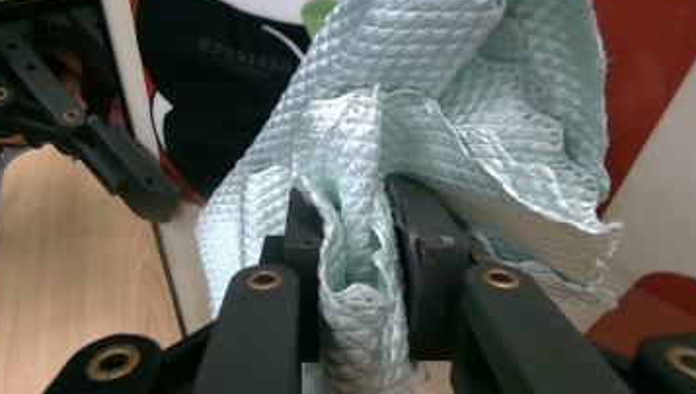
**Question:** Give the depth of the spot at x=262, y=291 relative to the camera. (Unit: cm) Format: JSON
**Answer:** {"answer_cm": 6.7}

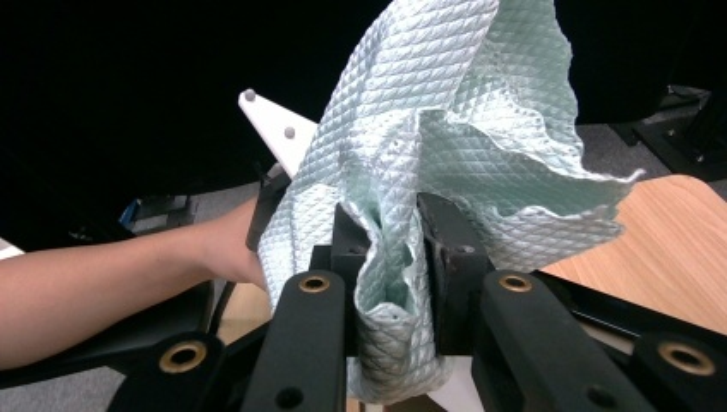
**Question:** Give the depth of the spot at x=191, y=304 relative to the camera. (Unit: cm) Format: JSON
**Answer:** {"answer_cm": 35.8}

